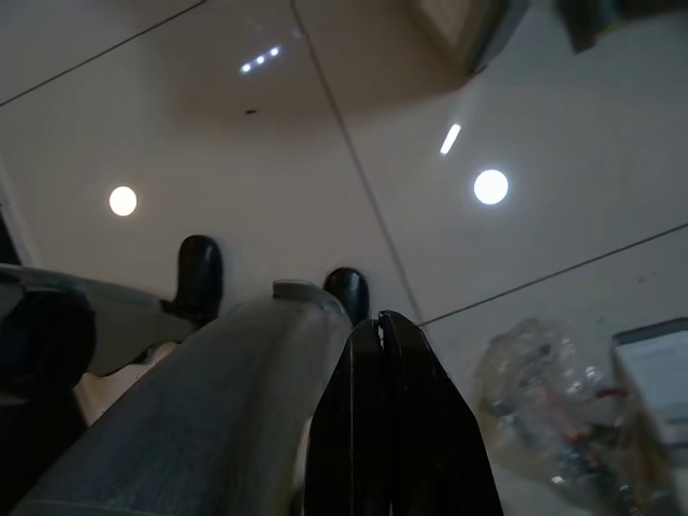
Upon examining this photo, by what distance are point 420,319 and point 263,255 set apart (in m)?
0.261

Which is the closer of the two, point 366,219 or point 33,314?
point 33,314

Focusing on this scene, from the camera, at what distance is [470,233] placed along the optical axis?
0.636 m

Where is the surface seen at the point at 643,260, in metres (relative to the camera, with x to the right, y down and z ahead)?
(0.423, 0.010, 0.609)

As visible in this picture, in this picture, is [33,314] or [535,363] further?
[535,363]

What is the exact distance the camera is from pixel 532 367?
61.7 centimetres

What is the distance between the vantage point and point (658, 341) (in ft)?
1.984

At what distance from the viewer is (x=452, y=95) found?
0.620 meters

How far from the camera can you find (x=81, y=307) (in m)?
0.373

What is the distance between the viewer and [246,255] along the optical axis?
0.679 m

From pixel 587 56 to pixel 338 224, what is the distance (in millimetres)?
421

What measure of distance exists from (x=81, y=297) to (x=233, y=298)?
0.313 metres

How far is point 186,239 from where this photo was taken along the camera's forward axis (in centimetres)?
66.2

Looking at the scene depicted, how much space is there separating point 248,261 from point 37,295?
35.7cm

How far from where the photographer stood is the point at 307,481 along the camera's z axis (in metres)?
0.064

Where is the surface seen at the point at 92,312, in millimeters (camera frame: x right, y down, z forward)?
(-229, 54, 393)

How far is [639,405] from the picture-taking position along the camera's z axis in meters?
0.572

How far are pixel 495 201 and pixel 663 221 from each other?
23.4cm

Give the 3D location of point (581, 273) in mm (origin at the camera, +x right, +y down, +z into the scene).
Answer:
(340, 29, 618)

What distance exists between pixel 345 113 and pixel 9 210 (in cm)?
59.3
